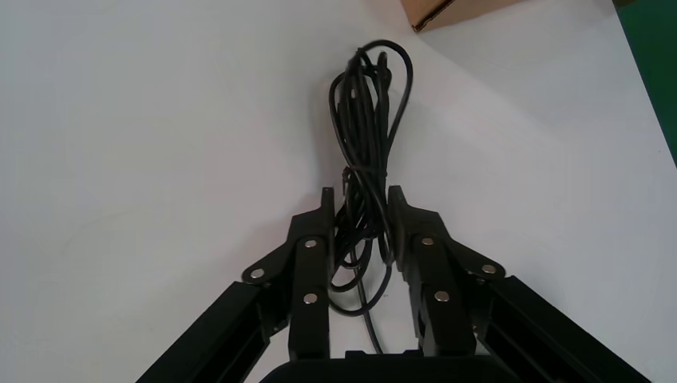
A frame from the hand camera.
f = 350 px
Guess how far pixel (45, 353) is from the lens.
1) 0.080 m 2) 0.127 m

2

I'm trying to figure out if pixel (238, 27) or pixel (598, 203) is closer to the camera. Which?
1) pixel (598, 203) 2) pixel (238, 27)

2

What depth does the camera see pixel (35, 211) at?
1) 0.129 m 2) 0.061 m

1

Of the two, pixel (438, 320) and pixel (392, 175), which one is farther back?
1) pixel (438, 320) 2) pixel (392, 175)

2

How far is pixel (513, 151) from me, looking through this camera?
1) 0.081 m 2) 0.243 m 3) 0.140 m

2

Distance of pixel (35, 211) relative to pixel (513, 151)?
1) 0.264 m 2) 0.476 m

1

